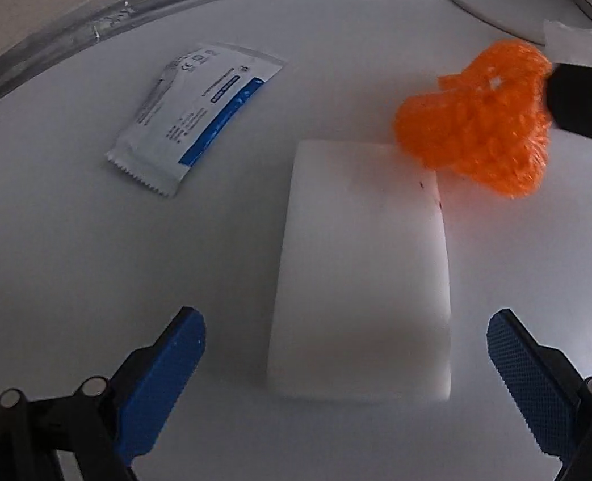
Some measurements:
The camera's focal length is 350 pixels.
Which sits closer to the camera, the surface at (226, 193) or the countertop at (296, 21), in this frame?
I'd say the surface at (226, 193).

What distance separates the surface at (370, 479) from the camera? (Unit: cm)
Approximately 10.4 cm.

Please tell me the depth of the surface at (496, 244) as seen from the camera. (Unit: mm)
The camera is 136 mm from the surface at (496, 244).

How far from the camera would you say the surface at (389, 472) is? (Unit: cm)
Depth: 10.4 cm.

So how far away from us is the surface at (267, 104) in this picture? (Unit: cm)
Maybe 18.0 cm.

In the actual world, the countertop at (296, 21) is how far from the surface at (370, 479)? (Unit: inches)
10.6 in or so.

